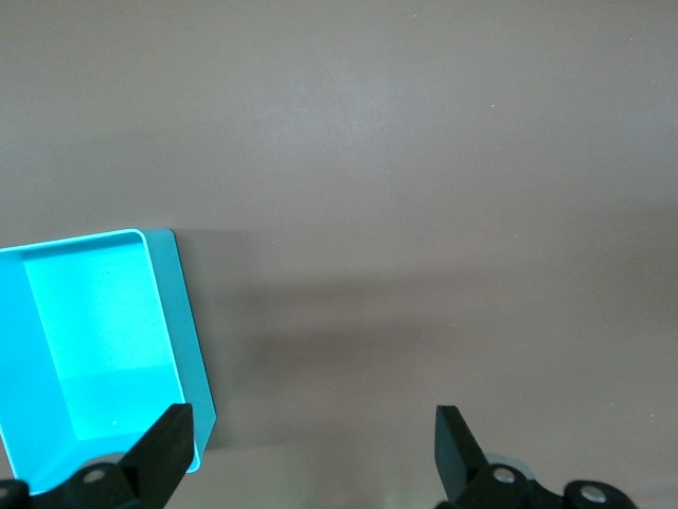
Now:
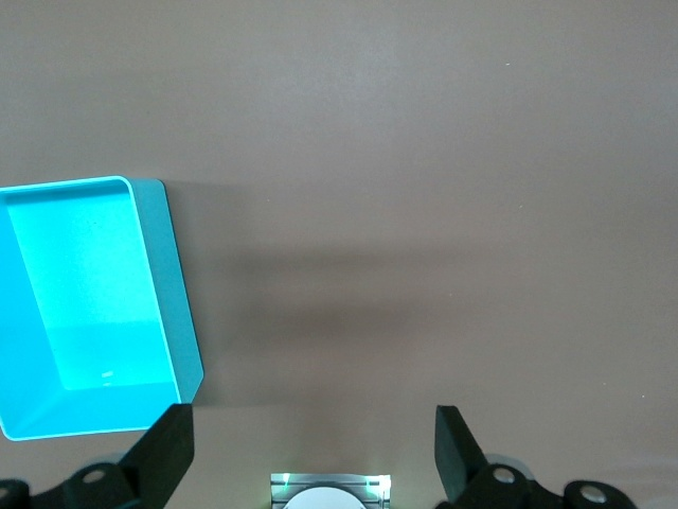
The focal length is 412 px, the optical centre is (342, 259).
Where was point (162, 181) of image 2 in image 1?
[172, 231]
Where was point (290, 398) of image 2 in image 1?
[302, 436]
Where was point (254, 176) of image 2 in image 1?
[260, 221]
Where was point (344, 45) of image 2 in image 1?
[339, 96]
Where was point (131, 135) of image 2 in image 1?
[142, 188]
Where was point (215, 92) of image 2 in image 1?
[220, 145]
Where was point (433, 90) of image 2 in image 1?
[425, 133]
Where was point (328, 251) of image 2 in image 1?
[334, 289]
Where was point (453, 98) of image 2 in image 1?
[444, 139]
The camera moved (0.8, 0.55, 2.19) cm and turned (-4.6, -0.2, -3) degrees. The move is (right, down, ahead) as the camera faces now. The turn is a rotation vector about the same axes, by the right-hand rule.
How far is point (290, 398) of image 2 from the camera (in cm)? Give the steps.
In image 1: (302, 436)
Lens distortion: small
Corrected for the turn = (302, 436) rotated by (4.6, 0.2, 3) degrees = (297, 396)
Shift in x = 297 - 290 = 7 px, too small to triangulate
Depth by eye: about 63.3 cm
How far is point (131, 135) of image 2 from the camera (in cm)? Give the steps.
In image 1: (142, 188)
Lens distortion: small
Corrected for the turn = (142, 188) rotated by (4.6, 0.2, 3) degrees = (145, 143)
Shift in x = 145 - 131 = 14 px
Pixels from centre = 145 - 342 = -197 px
Depth = (focal length * move right - pixels from centre * move ahead) / shift = (412 * 0.8 - (-197) * 2.19) / 14 = (329.6 - (-431.43)) / 14 = 761.03 / 14 = 54.4 cm
